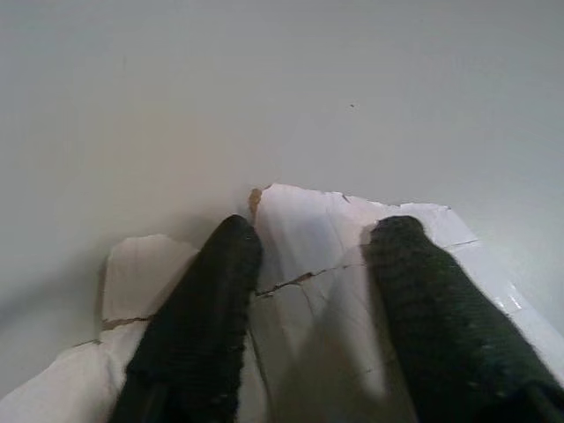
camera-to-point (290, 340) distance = 8.8 cm.
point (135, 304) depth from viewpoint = 9.2 cm.
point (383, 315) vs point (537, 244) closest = Point (383, 315).
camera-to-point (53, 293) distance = 10.1 cm.
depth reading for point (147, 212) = 11.7 cm.
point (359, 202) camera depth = 11.5 cm.
